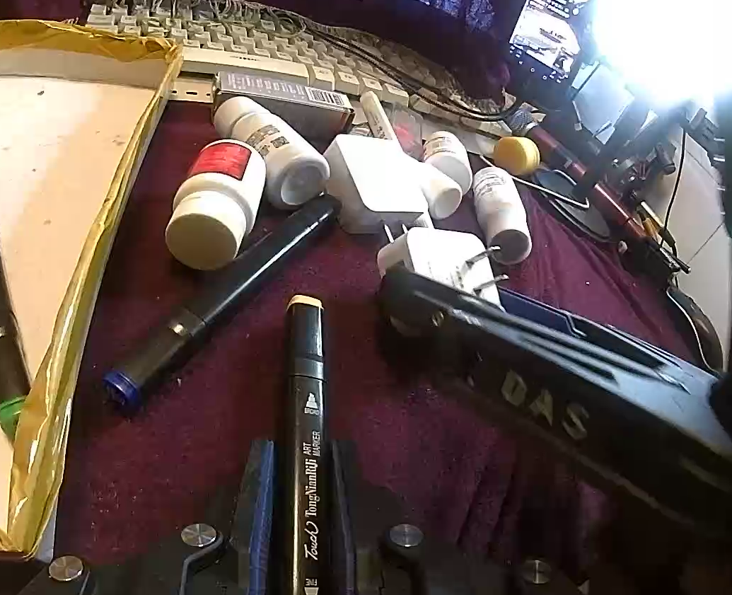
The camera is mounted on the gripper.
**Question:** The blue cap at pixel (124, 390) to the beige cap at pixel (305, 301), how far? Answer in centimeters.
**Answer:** Close to 6.9 centimeters.

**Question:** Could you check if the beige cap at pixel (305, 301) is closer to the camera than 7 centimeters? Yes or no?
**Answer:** No

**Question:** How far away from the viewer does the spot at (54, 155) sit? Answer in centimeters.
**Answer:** 16.8 centimeters from the camera.

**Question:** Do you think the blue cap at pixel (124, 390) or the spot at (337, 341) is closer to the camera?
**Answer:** The blue cap at pixel (124, 390) is closest.

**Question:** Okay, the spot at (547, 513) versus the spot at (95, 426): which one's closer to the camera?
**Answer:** The spot at (95, 426), I think.

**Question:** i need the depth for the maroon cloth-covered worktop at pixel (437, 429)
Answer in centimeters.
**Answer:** Roughly 15.8 centimeters from the viewpoint.

